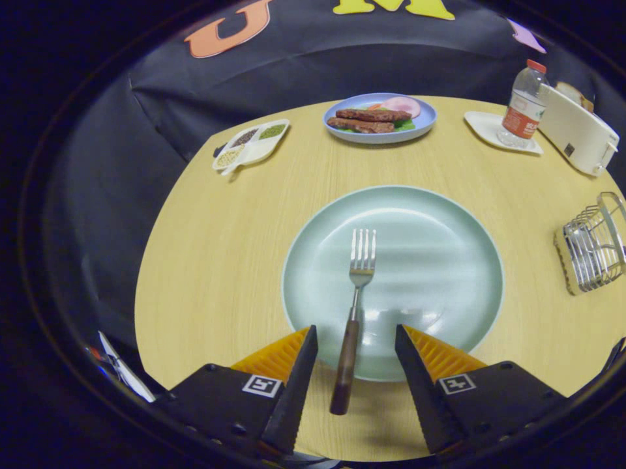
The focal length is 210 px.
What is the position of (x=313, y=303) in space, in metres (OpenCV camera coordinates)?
(-0.002, 0.075, 0.190)

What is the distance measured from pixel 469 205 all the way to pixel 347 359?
0.225 m

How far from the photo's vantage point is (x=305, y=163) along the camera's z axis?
31.2 centimetres

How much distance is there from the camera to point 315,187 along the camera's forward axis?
0.908 feet

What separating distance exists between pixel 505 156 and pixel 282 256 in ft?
1.235

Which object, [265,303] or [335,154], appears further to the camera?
[335,154]

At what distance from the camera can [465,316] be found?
135mm

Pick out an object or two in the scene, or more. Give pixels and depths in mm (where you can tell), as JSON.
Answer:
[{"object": "white toaster", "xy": [579, 133]}, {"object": "fork", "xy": [354, 306], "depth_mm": 168}, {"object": "wire holder", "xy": [595, 247]}, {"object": "white divided tray", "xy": [252, 144], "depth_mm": 377}, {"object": "white saucer", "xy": [488, 127], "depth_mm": 236}, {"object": "table", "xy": [220, 247], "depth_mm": 278}]

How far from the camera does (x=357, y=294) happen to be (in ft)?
0.587

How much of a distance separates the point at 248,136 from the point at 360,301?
0.440 meters

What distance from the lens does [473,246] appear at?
6.24 inches

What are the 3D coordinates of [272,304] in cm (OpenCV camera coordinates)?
(-4.6, 8.5, 21.2)

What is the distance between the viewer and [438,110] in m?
0.302

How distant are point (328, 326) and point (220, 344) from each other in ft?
0.492

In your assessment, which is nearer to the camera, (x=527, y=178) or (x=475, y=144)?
(x=527, y=178)

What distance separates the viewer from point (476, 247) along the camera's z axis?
156 mm

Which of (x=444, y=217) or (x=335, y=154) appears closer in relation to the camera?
(x=444, y=217)

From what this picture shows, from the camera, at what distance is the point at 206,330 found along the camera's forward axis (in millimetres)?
222
